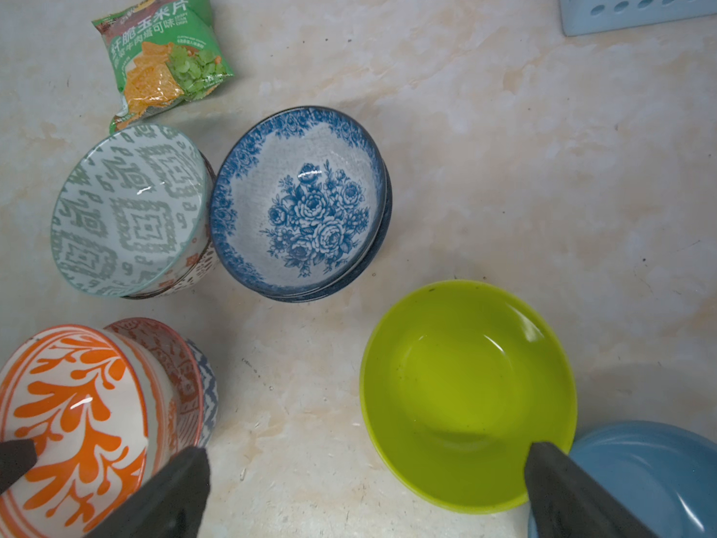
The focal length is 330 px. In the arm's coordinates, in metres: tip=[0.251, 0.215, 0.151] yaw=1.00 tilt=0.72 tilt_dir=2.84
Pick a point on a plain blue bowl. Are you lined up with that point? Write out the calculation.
Plain blue bowl: at (666, 480)
Spot straight below the gripper: (407, 388)
Gap right in the picture ~ 0.142 m
Gap up in the picture ~ -0.040 m
Picture right, in the arm's axes = (cos(yaw), sin(yaw)) = (cos(1.00), sin(1.00)) = (0.540, 0.841)
Picture up, in the arm's axes = (-sin(yaw), cos(yaw)) = (-0.841, 0.540)
Move = gap right * picture right + gap up * picture up = 0.142 * (0.540, 0.841) + (-0.040) * (-0.841, 0.540) = (0.110, 0.098) m
New position = tip + move = (0.251, 0.215) + (0.110, 0.098) = (0.361, 0.313) m
Distance to move = sqrt(0.110**2 + 0.098**2) = 0.147 m
Lined up (within 0.02 m)? 0.147 >= 0.02, so no
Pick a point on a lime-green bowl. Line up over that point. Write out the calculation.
Lime-green bowl: at (465, 389)
Spot straight below the gripper: (407, 388)
Gap right in the picture ~ 0.037 m
Gap up in the picture ~ 0.000 m
Picture right, in the arm's axes = (cos(yaw), sin(yaw)) = (cos(1.00), sin(1.00)) = (0.540, 0.841)
Picture up, in the arm's axes = (-sin(yaw), cos(yaw)) = (-0.841, 0.540)
Move = gap right * picture right + gap up * picture up = 0.037 * (0.540, 0.841) + 0.000 * (-0.841, 0.540) = (0.020, 0.031) m
New position = tip + move = (0.251, 0.215) + (0.020, 0.031) = (0.271, 0.246) m
Distance to move = sqrt(0.020**2 + 0.031**2) = 0.037 m
Lined up before moving (within 0.02 m)? 0.037 >= 0.02, so no
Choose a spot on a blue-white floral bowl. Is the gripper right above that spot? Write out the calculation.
Blue-white floral bowl: at (304, 197)
Spot straight below the gripper: (407, 388)
Gap right in the picture ~ -0.071 m
Gap up in the picture ~ 0.123 m
Picture right, in the arm's axes = (cos(yaw), sin(yaw)) = (cos(1.00), sin(1.00)) = (0.540, 0.841)
Picture up, in the arm's axes = (-sin(yaw), cos(yaw)) = (-0.841, 0.540)
Move = gap right * picture right + gap up * picture up = -0.071 * (0.540, 0.841) + 0.123 * (-0.841, 0.540) = (-0.142, 0.007) m
New position = tip + move = (0.251, 0.215) + (-0.142, 0.007) = (0.109, 0.222) m
Distance to move = sqrt((-0.142)**2 + 0.007**2) = 0.142 m
Lined up (within 0.02 m)? 0.142 >= 0.02, so no
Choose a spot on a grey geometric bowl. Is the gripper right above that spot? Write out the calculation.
Grey geometric bowl: at (128, 209)
Spot straight below the gripper: (407, 388)
Gap right in the picture ~ -0.208 m
Gap up in the picture ~ 0.118 m
Picture right, in the arm's axes = (cos(yaw), sin(yaw)) = (cos(1.00), sin(1.00)) = (0.540, 0.841)
Picture up, in the arm's axes = (-sin(yaw), cos(yaw)) = (-0.841, 0.540)
Move = gap right * picture right + gap up * picture up = -0.208 * (0.540, 0.841) + 0.118 * (-0.841, 0.540) = (-0.212, -0.111) m
New position = tip + move = (0.251, 0.215) + (-0.212, -0.111) = (0.039, 0.104) m
Distance to move = sqrt((-0.212)**2 + (-0.111)**2) = 0.239 m
Lined up (within 0.02 m)? 0.239 >= 0.02, so no
